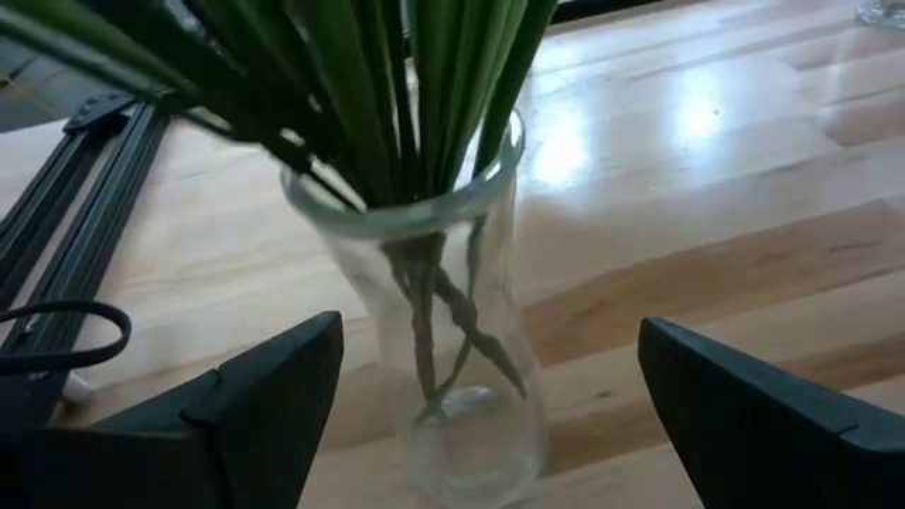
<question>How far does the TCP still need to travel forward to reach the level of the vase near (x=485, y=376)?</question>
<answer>8.0 cm</answer>
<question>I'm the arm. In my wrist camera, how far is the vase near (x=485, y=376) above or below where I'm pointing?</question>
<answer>down by 6.6 cm</answer>
